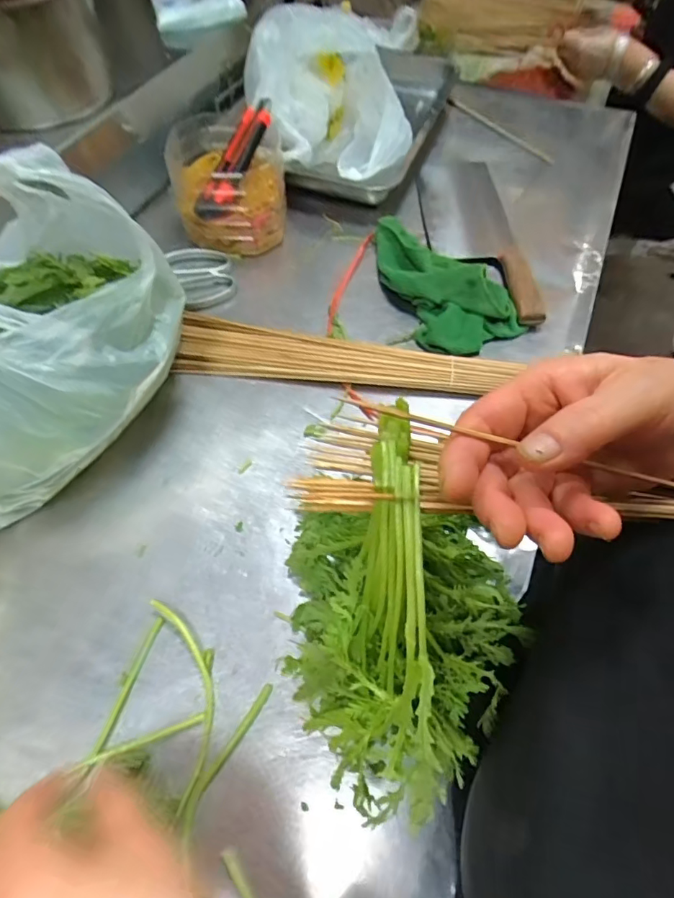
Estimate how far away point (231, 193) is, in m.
0.579
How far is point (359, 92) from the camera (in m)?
0.616
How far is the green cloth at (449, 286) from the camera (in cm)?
58.9
